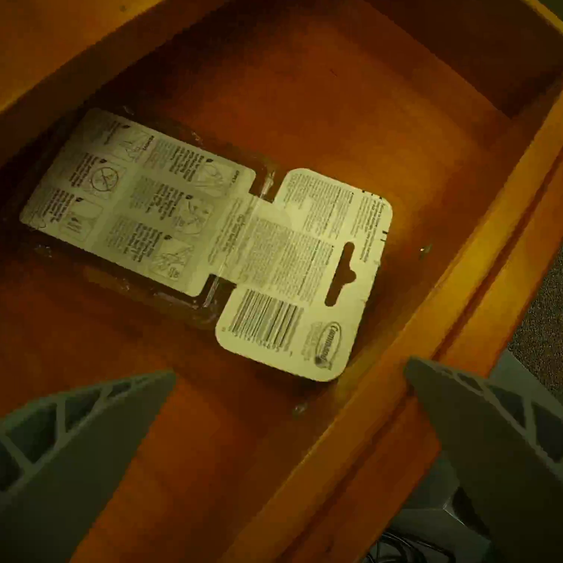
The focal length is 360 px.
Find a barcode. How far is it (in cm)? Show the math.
Position in the image: (264, 319)
Endpoints: (238, 310), (294, 332)
Span in the image = sqrt((294 - 238)^2 + (332 - 310)^2) = 60 px
Physical span: about 2.7 cm
Distance = focal length * physical span / span in the image = 360 * 2.7 / 60 = 16.2 cm
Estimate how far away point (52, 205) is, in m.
0.156
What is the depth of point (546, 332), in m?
0.803
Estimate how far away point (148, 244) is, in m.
0.159
